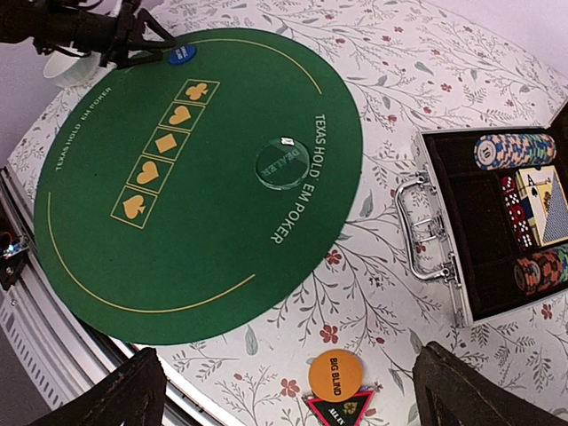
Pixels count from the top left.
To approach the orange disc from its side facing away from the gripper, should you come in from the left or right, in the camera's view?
right

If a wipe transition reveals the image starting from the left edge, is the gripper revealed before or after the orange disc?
before

